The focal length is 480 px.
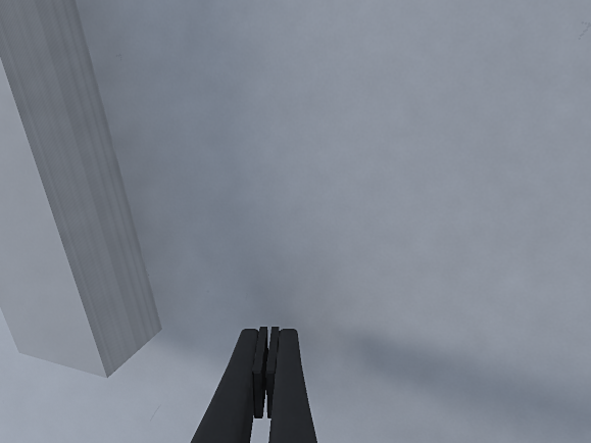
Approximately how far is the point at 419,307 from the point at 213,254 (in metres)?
0.06

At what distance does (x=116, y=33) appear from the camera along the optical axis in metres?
0.13

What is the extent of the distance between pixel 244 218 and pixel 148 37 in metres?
0.06

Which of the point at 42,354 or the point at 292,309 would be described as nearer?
the point at 292,309

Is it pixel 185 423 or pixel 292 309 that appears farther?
pixel 185 423

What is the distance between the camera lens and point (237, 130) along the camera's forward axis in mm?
128

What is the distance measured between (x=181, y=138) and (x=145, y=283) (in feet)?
0.19

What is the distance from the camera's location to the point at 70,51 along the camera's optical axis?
0.13m

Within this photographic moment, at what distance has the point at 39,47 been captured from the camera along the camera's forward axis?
125mm

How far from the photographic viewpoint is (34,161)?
12.7cm

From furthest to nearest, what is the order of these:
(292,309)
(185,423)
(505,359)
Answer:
(185,423), (292,309), (505,359)

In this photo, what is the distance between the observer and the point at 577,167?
0.10m

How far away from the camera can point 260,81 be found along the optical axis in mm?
119

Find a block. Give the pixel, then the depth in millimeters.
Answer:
[54, 185], 132 millimeters

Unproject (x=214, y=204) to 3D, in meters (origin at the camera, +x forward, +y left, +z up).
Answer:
(0.142, 0.024, 0.005)

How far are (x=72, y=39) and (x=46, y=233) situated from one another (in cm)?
5.4

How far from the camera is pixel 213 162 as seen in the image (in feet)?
0.45

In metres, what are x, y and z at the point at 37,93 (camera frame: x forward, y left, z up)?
(0.125, 0.067, 0.033)
